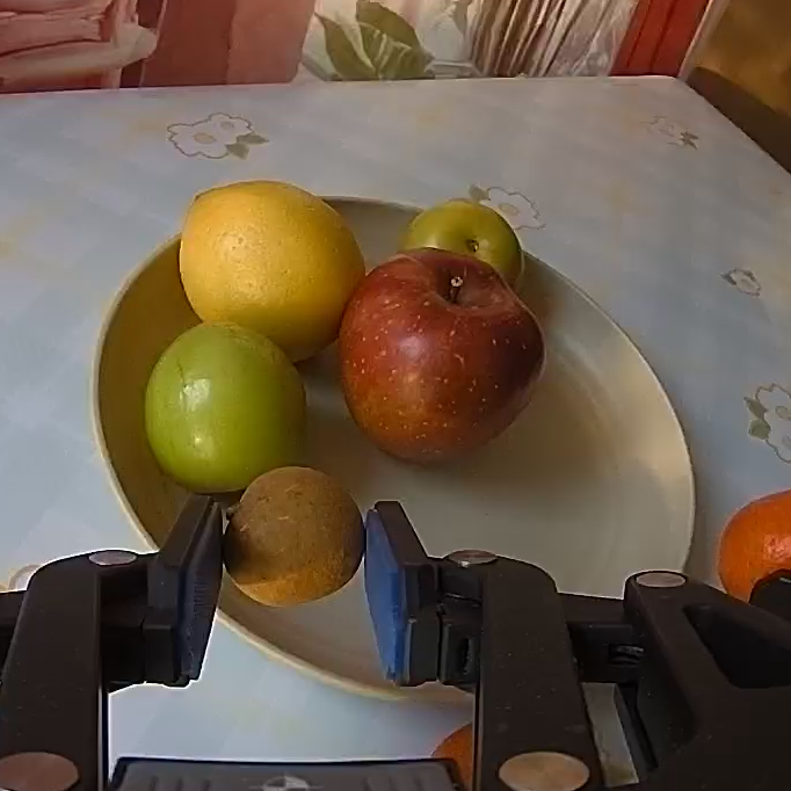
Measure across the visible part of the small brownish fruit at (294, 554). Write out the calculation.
True size ≈ 2.5 cm
Edge pixels: (294, 466), (294, 606)
Size in pixels = 606 - 466 = 140 px
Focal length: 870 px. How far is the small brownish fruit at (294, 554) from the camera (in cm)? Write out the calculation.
Distance from the camera = focal length * true size / size in pixels = 870 * 2.5 / 140 = 15.5 cm
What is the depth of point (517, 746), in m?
0.07
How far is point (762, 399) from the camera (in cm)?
34.2
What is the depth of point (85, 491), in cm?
24.7
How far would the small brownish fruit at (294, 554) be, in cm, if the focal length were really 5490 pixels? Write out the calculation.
Distance from the camera = focal length * true size / size in pixels = 5490 * 2.5 / 140 = 98.0 cm
